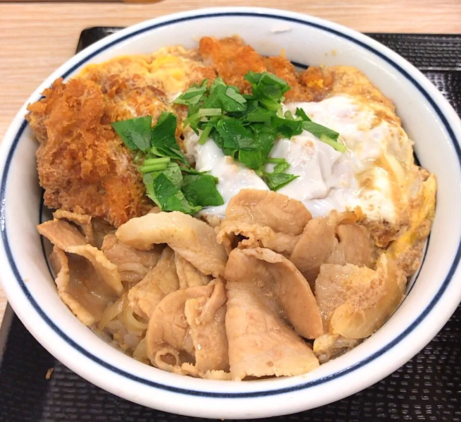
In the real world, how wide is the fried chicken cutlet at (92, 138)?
0.070 metres.
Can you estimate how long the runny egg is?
0.079 metres.
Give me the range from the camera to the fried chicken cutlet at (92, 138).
0.244 metres.
